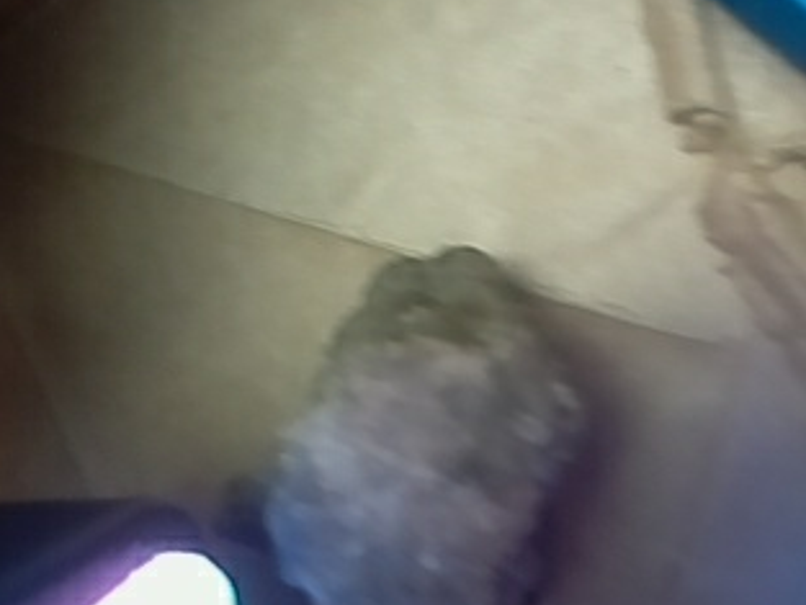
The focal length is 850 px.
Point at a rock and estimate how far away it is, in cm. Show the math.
Location: (428, 451)
Edges: (305, 413), (544, 501)
Size in pixels = sqrt((544 - 305)**2 + (501 - 413)**2) = 255 px
True size ~ 2.1 cm
Distance from the camera = focal length * true size / size in pixels = 850 * 2.1 / 255 = 7.0 cm
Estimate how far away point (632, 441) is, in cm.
9.0
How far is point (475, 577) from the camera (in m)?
0.068
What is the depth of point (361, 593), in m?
0.069
